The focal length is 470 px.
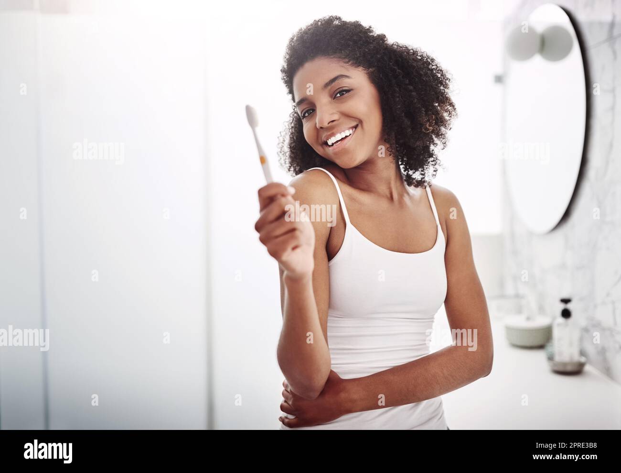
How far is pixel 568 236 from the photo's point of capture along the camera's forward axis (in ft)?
3.38

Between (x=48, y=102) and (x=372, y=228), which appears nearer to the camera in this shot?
(x=372, y=228)

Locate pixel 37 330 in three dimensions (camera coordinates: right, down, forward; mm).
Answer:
(-606, 209, 1050)

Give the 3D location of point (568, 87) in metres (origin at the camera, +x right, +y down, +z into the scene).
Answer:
(0.56, -0.32, 1.02)

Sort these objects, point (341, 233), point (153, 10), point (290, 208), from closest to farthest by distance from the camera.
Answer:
point (290, 208), point (341, 233), point (153, 10)

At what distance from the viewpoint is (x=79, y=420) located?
1.04 m

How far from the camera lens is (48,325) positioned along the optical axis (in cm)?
105

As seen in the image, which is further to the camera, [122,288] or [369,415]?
[122,288]

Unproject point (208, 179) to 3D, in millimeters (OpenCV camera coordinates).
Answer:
(-223, -124, 1036)

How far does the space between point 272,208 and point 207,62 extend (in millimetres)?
601

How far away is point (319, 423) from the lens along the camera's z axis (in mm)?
681

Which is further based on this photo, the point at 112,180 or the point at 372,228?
the point at 112,180

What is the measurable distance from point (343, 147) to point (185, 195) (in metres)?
0.46

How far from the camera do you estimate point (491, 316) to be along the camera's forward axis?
112 cm

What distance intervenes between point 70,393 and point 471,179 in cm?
103

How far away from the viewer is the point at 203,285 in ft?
3.47

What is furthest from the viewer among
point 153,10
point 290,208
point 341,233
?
point 153,10

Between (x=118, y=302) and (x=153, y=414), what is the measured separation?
0.26m

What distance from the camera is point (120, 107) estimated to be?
3.32 ft

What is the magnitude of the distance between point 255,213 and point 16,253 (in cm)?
53

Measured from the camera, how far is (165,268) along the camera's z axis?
3.44 ft

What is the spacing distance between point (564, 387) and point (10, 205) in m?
1.23

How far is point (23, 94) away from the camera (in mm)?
1010
